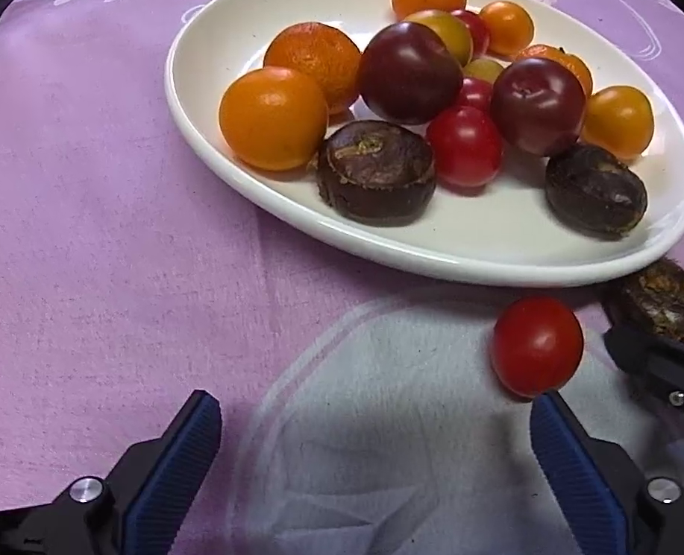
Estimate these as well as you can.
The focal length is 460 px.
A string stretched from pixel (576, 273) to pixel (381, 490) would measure 8.4 cm.
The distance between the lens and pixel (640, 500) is 6.4 cm.
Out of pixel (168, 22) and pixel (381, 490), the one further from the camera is pixel (168, 22).
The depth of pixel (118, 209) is 17.0 cm.
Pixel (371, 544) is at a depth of 11.1 cm.
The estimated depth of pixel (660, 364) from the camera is 11.9 cm.
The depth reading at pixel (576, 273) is 11.9 cm.
